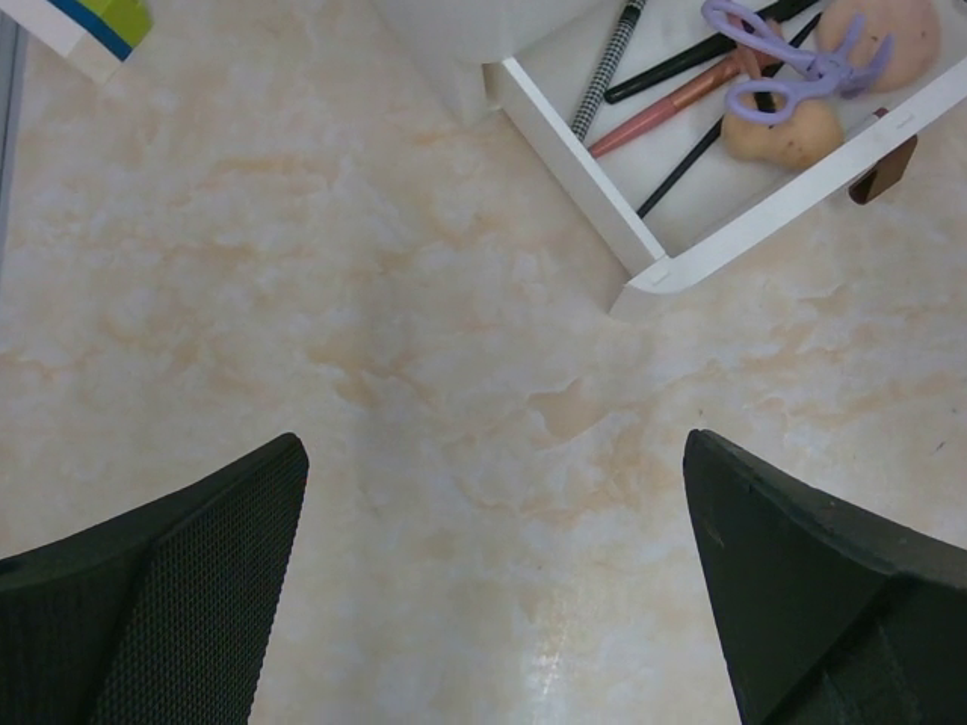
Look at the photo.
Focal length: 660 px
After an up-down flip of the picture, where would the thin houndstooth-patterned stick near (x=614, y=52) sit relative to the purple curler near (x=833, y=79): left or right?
left
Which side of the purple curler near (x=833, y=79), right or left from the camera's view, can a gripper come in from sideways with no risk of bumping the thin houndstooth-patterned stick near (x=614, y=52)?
right
